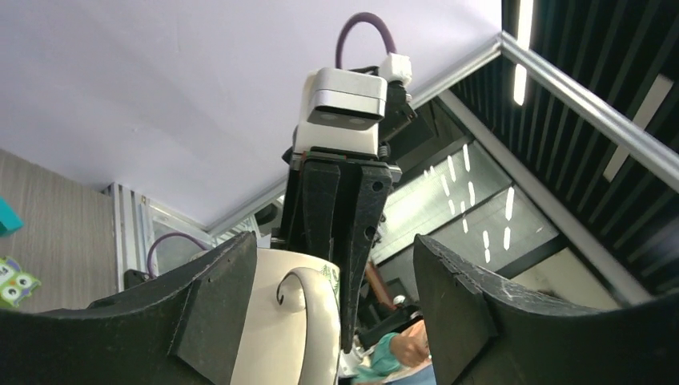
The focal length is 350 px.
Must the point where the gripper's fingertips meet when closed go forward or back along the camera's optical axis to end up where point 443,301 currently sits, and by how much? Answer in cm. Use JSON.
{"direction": "back", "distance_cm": 4.6}

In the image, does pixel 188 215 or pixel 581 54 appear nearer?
pixel 188 215

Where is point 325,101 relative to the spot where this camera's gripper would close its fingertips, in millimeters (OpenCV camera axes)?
(-6, -71, 48)

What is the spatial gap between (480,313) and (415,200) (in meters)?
4.312

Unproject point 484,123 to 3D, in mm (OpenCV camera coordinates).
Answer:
(1740, -847, 4127)

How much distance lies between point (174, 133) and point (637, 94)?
2577mm

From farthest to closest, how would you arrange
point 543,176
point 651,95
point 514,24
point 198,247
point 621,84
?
point 543,176 → point 514,24 → point 621,84 → point 651,95 → point 198,247

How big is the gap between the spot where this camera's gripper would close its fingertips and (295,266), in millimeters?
51

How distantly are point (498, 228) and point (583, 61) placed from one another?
2066 mm

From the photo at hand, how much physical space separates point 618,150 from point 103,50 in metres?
3.154

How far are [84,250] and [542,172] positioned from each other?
4.023m

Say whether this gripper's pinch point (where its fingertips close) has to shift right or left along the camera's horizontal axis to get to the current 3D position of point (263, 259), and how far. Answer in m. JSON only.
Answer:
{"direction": "left", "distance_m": 0.038}

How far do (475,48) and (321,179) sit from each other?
799 millimetres

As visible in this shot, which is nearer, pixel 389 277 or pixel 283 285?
pixel 283 285

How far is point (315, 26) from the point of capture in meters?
0.648

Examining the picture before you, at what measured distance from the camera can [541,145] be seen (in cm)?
337.7

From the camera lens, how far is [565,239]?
11.806 ft

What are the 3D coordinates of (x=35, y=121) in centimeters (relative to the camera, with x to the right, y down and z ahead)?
(-50.8, -12.2, 57.1)

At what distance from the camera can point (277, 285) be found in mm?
184

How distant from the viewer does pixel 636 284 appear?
10.108 ft

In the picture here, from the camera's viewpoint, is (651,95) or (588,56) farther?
(588,56)

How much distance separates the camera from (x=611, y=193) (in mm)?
2856

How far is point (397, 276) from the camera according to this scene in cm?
407.9

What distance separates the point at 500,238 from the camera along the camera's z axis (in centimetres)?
387.3

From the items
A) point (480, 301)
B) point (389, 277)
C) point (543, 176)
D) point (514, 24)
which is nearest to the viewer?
point (480, 301)

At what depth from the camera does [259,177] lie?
0.899 metres

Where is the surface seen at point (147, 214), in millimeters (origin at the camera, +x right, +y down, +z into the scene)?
(-428, 44, 767)
